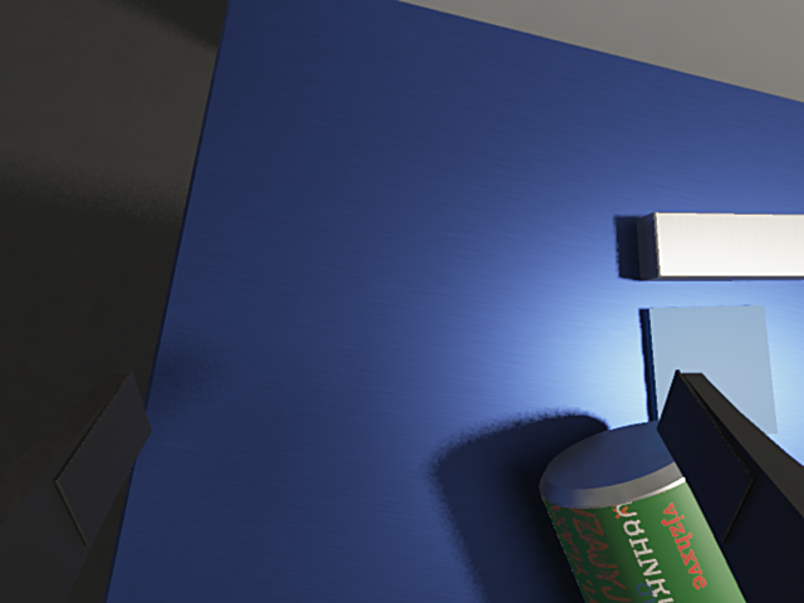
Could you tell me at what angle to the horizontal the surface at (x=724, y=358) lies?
About 0°.
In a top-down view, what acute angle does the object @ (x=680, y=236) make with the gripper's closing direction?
About 1°.
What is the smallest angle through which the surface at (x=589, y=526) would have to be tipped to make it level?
About 59°.
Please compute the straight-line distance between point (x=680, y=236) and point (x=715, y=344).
About 5 cm.
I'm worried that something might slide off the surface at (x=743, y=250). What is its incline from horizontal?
About 0°.
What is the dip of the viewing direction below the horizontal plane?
About 79°.
